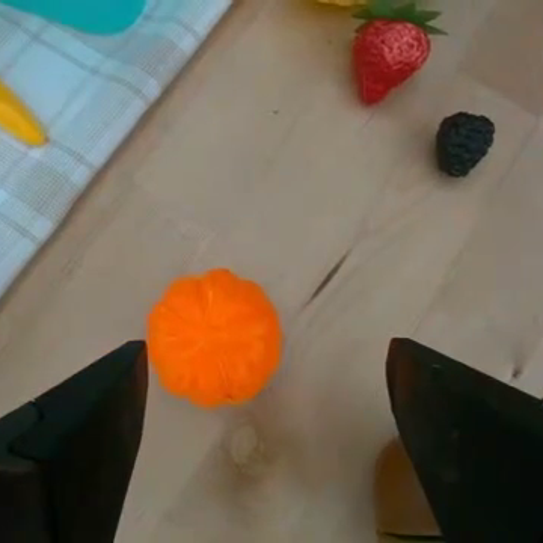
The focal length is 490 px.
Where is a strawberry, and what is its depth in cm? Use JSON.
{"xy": [388, 53], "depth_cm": 20.8}
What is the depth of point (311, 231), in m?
0.210
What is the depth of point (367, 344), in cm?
20.1
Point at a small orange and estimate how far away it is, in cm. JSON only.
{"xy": [213, 337], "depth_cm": 16.5}
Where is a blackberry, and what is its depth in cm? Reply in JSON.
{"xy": [463, 142], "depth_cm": 20.7}
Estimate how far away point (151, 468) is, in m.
0.186
